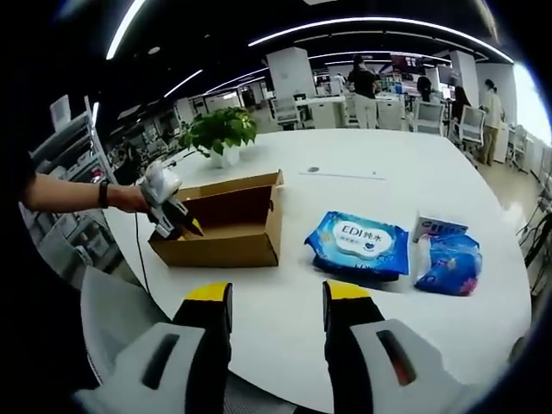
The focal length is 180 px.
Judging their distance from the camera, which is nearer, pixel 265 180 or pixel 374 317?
pixel 374 317

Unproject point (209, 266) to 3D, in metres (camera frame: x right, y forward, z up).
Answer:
(-0.145, 0.354, -0.133)

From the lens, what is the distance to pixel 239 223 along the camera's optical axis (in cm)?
46.2

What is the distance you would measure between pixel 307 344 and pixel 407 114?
117.82 inches

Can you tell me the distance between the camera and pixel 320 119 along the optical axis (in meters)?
2.90

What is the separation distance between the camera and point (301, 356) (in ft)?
0.60

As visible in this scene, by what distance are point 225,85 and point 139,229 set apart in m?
5.99

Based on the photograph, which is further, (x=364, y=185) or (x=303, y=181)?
(x=303, y=181)

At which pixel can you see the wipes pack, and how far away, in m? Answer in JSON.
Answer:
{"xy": [359, 244], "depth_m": 0.276}

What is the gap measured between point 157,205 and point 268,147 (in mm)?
735

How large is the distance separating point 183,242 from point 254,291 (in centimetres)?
16.6

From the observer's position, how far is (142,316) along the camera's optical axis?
227 mm

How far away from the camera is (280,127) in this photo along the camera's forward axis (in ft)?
12.85

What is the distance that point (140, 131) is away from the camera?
4401 mm

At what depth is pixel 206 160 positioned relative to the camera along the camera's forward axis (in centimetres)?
106.9

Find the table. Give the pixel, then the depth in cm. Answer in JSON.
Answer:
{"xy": [345, 173], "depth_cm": 55.1}

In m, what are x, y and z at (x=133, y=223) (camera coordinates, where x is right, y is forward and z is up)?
(-0.661, 0.642, -0.092)

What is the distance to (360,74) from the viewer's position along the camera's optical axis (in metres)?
1.86

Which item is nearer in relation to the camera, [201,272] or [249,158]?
[201,272]
